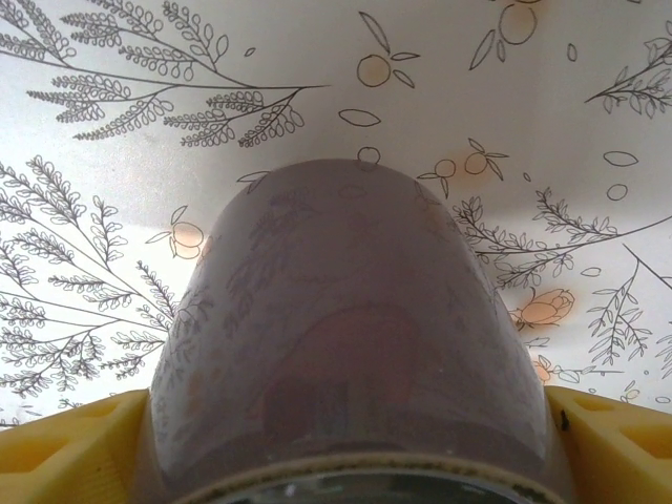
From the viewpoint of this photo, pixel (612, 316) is 15.4 cm away.
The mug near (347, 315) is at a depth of 6.5 cm.
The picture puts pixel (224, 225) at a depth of 10.8 cm.
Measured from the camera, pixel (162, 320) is 14.6 cm away.
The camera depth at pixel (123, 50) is 10.0 cm.
